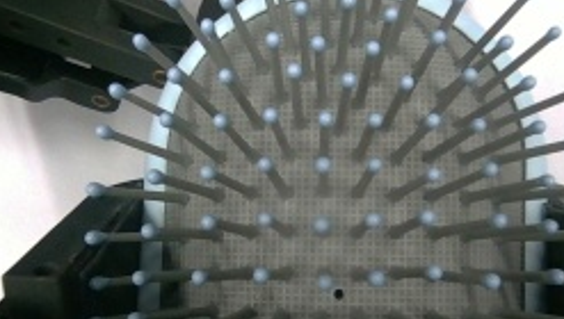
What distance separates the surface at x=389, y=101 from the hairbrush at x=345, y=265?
about 2.7 centimetres

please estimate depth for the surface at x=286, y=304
about 7.5 centimetres

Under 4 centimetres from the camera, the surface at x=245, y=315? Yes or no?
no

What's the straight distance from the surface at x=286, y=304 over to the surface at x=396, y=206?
about 2.3 centimetres

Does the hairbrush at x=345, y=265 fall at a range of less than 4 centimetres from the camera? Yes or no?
no

